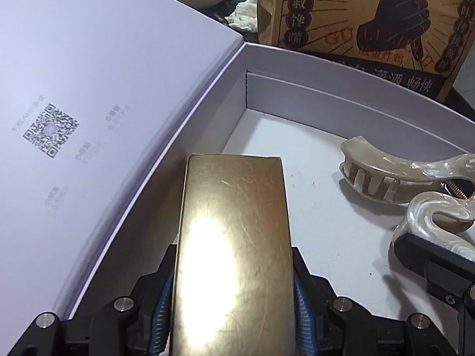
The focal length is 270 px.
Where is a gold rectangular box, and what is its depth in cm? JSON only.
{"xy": [232, 335], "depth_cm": 7.9}
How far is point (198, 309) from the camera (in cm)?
8.3
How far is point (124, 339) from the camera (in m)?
0.063
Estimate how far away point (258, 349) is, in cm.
7.6
